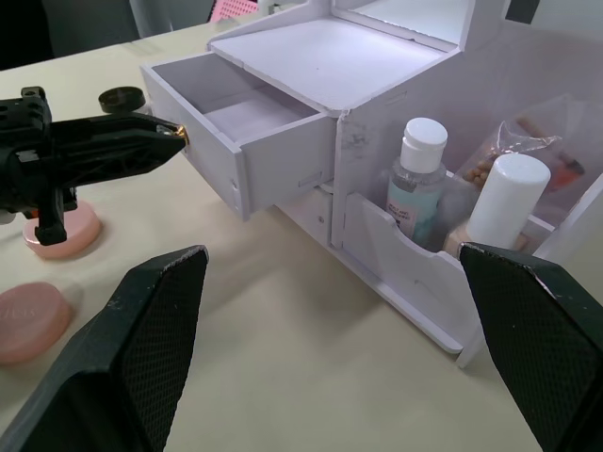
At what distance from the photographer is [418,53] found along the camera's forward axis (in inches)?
10.56

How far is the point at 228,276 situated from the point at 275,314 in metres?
0.050

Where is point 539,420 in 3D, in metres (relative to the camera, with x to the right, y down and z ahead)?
(0.045, 0.037, 0.069)

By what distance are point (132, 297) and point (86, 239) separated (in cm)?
28.3

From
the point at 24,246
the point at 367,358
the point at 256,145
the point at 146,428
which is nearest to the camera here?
the point at 146,428

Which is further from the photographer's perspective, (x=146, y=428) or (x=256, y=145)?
(x=256, y=145)

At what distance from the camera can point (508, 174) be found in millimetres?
173

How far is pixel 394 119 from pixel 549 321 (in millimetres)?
190

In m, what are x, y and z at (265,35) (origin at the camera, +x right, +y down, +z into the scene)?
(-0.030, -0.156, 0.308)

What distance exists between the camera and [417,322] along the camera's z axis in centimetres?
24.0

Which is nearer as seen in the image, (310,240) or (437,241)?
(437,241)

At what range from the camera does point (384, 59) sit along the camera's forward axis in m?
0.263

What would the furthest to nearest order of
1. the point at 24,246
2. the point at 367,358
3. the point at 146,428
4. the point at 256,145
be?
the point at 24,246, the point at 367,358, the point at 256,145, the point at 146,428

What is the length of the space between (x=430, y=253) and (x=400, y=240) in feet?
0.064

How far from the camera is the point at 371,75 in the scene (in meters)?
0.242

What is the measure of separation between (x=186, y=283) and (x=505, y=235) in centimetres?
16.6

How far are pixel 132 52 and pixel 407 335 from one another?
0.650m

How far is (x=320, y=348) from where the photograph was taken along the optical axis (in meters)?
0.240

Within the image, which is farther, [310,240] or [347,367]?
[310,240]

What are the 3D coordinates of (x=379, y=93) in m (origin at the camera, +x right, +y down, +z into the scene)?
(0.045, -0.075, 0.216)

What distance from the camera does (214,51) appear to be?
290 millimetres

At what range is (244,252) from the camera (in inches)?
11.80

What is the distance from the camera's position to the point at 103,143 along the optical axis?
220 millimetres
